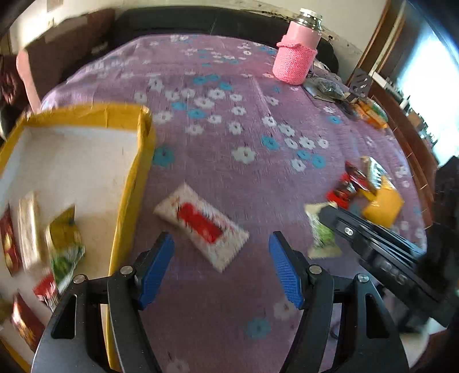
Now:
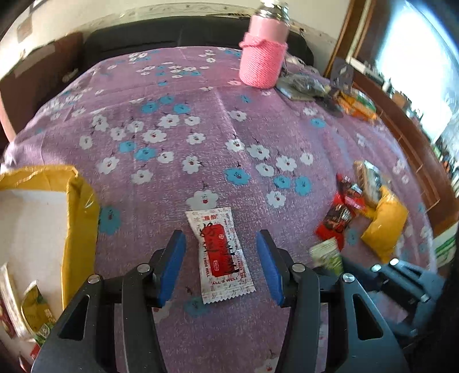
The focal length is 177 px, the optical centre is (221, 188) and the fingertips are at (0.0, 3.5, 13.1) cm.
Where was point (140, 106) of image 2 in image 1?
[192, 78]
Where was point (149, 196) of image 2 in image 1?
[200, 144]
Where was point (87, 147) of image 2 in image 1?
[142, 101]
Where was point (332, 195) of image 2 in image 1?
[341, 174]
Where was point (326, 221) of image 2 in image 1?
[335, 190]
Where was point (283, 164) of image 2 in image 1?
[304, 143]
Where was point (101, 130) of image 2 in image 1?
[157, 90]
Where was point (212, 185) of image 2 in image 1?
[251, 145]
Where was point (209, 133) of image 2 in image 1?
[249, 109]
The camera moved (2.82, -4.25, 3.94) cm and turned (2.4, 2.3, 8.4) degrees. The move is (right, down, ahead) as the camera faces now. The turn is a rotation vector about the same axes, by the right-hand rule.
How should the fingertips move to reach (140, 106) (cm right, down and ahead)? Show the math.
Same point in image 1: (192, 78)
Lens distortion: too large to triangulate
Depth ≈ 19.4 cm
Right of the camera ≈ -10.4 cm
Down from the camera ≈ -10.5 cm
Offset = (right, down, depth) - fingertips = (-10.4, -10.5, 19.4) - (0.0, 3.5, 13.1) = (-10.4, -14.0, 6.3) cm
Is that point where the fingertips would close? no
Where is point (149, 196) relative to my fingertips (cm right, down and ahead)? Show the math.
Same point in image 1: (200, 144)
Lens distortion: small
Corrected for the turn = (200, 144) rotated by (-2.4, -2.3, -8.4) degrees = (187, 156)
Disparity in y = 156 - 196 = -40 px
Pixels from centre = 156 - 188 = -32 px
Depth = (focal length · move down - pixels from centre · move ahead) / disparity = (177 · (-4.25) - (-32) · 3.94) / (-40) = (-752.25 - (-126.08)) / (-40) = -626.17 / (-40) = 15.7 cm
Right of the camera ≈ -6.8 cm
Down from the camera ≈ 0.8 cm
Offset = (right, down, depth) - fingertips = (-6.8, 0.8, 15.7) - (0.0, 3.5, 13.1) = (-6.8, -2.7, 2.6) cm
Is that point where the fingertips would close? no
